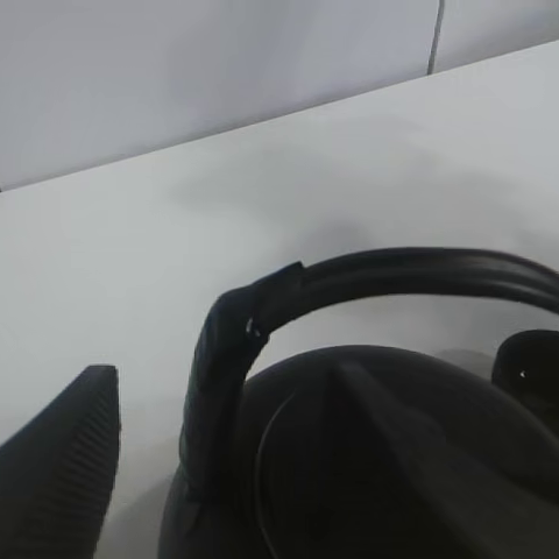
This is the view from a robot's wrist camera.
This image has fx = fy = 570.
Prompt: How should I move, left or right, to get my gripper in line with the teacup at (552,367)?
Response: right

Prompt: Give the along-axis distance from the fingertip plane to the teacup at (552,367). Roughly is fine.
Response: 0.12 m

